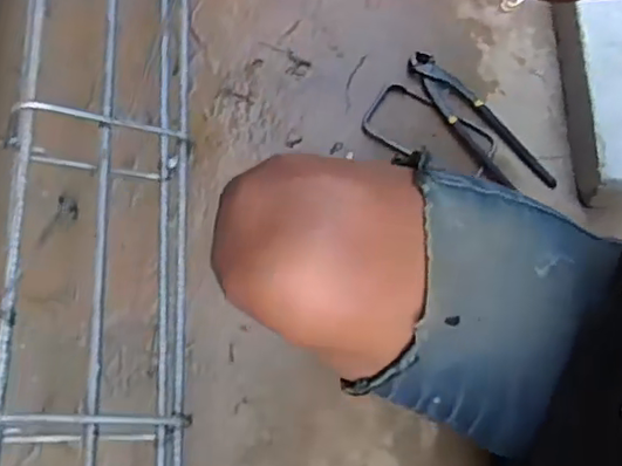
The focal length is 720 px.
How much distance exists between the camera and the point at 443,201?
37.3 centimetres

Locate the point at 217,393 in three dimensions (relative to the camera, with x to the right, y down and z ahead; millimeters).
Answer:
(-91, 156, 701)

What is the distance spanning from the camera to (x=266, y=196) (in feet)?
1.170

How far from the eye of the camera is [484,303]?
37.8 centimetres

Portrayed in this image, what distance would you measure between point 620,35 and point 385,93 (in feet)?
0.839

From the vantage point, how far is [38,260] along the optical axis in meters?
0.736

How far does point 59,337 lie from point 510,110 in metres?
0.534

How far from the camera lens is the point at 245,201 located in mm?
365

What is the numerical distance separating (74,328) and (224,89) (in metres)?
0.303

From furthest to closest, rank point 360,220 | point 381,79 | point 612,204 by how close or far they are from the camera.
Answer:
point 381,79
point 612,204
point 360,220

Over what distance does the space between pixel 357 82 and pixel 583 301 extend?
1.533 ft

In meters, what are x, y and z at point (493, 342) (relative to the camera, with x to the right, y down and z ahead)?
(0.100, 0.060, 0.389)

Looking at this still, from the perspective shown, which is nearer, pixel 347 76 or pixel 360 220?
pixel 360 220

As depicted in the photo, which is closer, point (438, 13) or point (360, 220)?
point (360, 220)

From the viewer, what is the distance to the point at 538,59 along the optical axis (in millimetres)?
823

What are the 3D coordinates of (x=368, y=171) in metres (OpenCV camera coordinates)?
(0.031, -0.033, 0.381)

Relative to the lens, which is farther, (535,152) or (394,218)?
(535,152)

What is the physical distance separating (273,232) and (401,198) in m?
0.069

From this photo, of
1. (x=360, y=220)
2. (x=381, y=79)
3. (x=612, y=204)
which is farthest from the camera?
(x=381, y=79)

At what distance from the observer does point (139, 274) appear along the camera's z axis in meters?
0.735

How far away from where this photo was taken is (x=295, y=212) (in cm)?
34.0

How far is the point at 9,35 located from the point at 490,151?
0.572 metres

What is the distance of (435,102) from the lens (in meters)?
0.800
